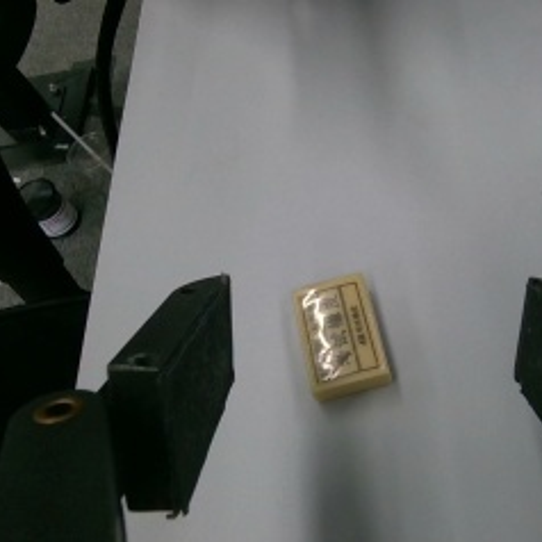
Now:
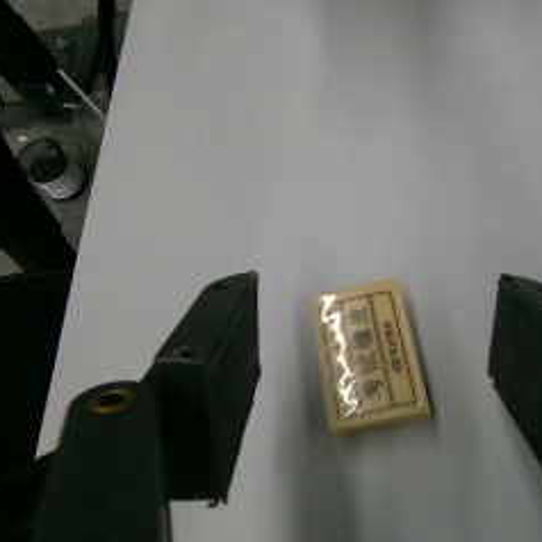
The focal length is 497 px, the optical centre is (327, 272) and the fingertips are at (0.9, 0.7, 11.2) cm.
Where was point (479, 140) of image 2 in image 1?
[426, 159]
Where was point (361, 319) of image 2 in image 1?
[333, 305]
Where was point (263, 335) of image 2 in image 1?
[236, 337]
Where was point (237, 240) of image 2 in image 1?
[228, 249]
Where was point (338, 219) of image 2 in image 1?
[312, 228]
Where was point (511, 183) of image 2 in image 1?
[455, 194]
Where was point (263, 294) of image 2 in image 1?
[236, 296]
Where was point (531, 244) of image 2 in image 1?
[473, 242]
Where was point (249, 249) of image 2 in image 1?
[238, 256]
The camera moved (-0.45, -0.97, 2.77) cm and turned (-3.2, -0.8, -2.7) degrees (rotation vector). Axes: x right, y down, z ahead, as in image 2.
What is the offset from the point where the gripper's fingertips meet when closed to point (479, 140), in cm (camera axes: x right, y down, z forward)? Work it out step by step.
Match in image 1: (426, 159)
Lens distortion: small
Without the rotation = (426, 159) rotated by (3.2, 0.8, 2.7) degrees = (441, 134)
Disparity in x = 441 - 479 = -38 px
Pixels from centre = 441 - 327 = 114 px
Depth = (focal length * move right - pixels from centre * move ahead) / disparity = (497 * (-0.45) - 114 * 2.77) / (-38) = (-223.65 - 315.78) / (-38) = -539.43 / (-38) = 14.2 cm
Right of the camera = (x - centre x) * depth / focal length = (479 - 327) * 14.2 / 497 = 4.3 cm
Down from the camera = (y - centre y) * depth / focal length = (140 - 272) * 14.2 / 497 = -3.8 cm
From the fingertips = (right, down, depth) - fingertips = (4.3, -3.8, 14.2) - (0.9, 0.7, 11.2) = (3.4, -4.5, 3.0) cm
Is that point where the fingertips would close? no
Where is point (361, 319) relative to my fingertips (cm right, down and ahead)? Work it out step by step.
Match in image 1: (333, 305)
Lens distortion: small
Without the rotation = (333, 305) rotated by (3.2, 0.8, 2.7) degrees = (339, 278)
Disparity in y = 278 - 319 = -41 px
Pixels from centre = 278 - 272 = 6 px
Depth = (focal length * move down - pixels from centre * move ahead) / disparity = (497 * (-0.97) - 6 * 2.77) / (-41) = (-482.09 - 16.62) / (-41) = -498.71 / (-41) = 12.2 cm
Right of the camera = (x - centre x) * depth / focal length = (361 - 327) * 12.2 / 497 = 0.8 cm
Down from the camera = (y - centre y) * depth / focal length = (319 - 272) * 12.2 / 497 = 1.2 cm
From the fingertips = (right, down, depth) - fingertips = (0.8, 1.2, 12.2) - (0.9, 0.7, 11.2) = (-0.1, 0.5, 1.0) cm
Is that point where the fingertips would close? maybe
